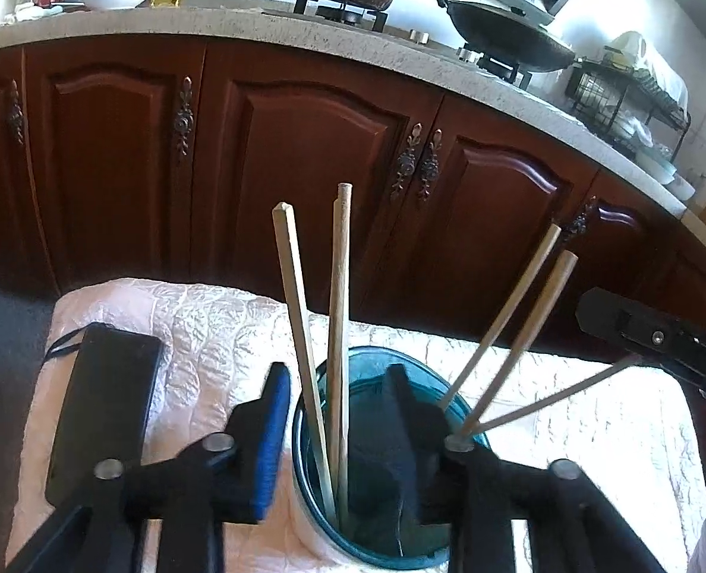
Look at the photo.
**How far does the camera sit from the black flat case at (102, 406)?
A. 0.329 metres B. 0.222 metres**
B.

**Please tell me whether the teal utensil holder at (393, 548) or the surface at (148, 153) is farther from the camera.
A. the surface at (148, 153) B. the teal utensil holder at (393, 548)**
A.

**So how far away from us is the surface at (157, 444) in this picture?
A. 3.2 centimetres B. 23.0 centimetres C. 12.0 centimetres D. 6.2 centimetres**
B.

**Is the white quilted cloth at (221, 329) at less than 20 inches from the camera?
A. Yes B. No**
A.

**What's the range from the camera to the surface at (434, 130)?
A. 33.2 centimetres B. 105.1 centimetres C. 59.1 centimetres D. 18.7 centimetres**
C.

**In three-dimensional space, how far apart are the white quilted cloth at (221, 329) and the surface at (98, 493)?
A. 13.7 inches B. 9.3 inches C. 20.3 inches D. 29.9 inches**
B.

